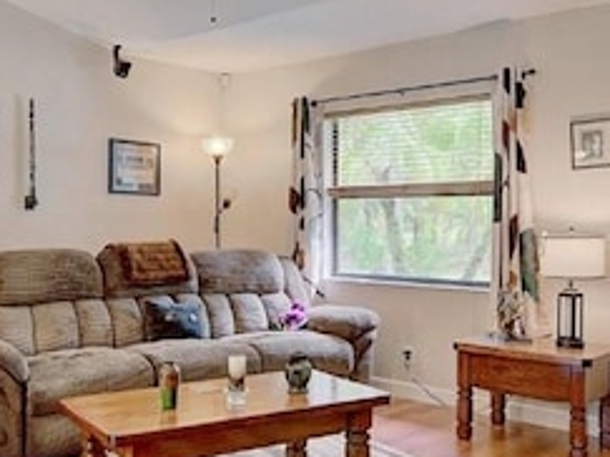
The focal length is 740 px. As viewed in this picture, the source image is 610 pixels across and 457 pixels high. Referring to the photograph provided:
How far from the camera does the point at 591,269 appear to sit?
4.13 meters

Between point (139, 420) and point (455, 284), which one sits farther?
point (455, 284)

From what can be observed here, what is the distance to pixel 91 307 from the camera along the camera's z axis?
14.3 ft

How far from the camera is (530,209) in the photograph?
15.4ft

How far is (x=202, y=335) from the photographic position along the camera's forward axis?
4626 millimetres

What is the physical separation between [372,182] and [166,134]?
5.23 feet

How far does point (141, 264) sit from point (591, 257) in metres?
2.54

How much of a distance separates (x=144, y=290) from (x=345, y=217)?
1.71m

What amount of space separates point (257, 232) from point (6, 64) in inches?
93.4

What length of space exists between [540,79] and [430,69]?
733 millimetres

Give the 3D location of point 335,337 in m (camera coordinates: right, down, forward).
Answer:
(0.16, 0.70, 4.91)

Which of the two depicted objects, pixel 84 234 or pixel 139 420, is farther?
pixel 84 234

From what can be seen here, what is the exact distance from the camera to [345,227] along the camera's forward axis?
222 inches

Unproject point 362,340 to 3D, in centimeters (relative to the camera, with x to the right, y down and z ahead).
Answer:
(34, 72, 496)

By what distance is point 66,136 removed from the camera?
4.86 m

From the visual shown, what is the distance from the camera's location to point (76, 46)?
494 cm

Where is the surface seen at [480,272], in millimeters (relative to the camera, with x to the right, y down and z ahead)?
(1081, 277, 5004)

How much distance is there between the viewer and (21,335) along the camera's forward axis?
394 cm

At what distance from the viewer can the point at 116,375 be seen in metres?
3.74

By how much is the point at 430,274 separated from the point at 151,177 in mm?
2117
